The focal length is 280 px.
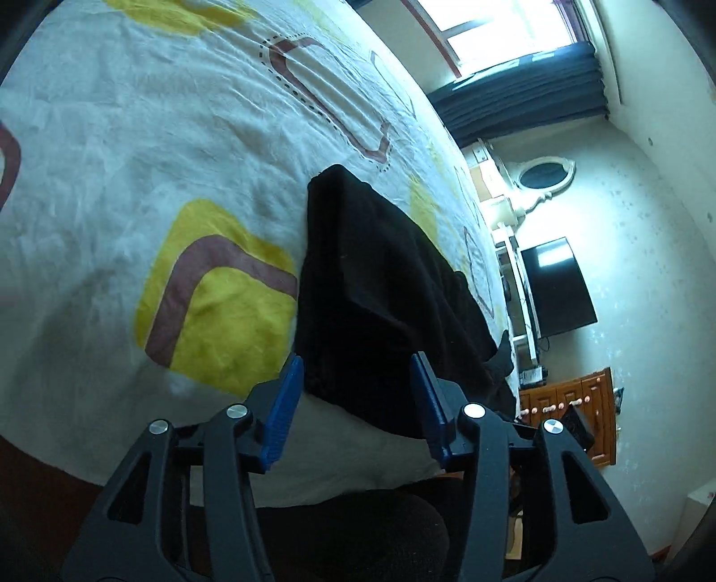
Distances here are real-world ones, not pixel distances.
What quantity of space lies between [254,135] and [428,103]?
148.2 centimetres

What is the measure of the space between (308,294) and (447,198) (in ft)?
1.845

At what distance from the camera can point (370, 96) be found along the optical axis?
393 millimetres

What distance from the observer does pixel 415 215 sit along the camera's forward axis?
35.6cm

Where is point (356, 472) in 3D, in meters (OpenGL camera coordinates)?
(-0.001, -0.170, -0.217)

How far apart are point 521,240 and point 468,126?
1527 mm

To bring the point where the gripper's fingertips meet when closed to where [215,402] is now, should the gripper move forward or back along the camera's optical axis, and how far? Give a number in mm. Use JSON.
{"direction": "back", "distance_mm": 32}

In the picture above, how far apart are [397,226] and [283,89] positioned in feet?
0.543

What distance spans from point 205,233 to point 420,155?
534 mm

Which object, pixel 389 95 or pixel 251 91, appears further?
pixel 389 95

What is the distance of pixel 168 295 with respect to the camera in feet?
0.293

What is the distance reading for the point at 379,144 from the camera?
1.086 feet

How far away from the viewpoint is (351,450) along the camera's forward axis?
17.0 centimetres

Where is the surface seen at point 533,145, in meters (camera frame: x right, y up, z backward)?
(2.299, 1.889, -2.704)

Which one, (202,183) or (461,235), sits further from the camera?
(461,235)

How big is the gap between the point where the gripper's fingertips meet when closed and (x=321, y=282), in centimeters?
4.8

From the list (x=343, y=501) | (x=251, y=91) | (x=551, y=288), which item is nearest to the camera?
(x=251, y=91)

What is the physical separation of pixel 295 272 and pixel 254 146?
87 millimetres

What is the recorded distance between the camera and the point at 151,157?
3.55 inches

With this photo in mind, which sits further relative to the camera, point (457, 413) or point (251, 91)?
point (251, 91)

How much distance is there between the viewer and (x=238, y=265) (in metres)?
0.123

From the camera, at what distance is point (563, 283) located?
1.773 metres

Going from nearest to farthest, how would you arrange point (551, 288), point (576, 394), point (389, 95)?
point (389, 95)
point (576, 394)
point (551, 288)

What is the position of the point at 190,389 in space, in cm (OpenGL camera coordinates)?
(-6.7, -4.0, -9.1)

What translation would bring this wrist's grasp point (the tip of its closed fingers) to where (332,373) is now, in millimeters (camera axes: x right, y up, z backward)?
(-12, -7, -4)

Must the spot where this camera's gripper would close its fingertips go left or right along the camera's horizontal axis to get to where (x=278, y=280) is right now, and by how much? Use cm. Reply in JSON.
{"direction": "left", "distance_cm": 4.1}

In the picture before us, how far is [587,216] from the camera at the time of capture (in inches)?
77.53
